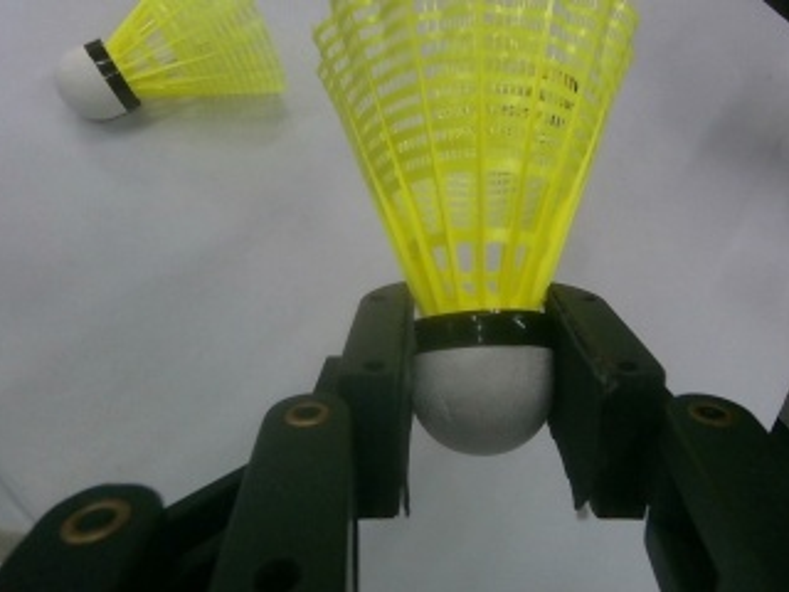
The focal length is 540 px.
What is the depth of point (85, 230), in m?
0.199
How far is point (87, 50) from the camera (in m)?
0.199
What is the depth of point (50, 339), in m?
0.181
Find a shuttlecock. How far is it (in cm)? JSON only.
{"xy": [188, 48], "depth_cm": 20.4}
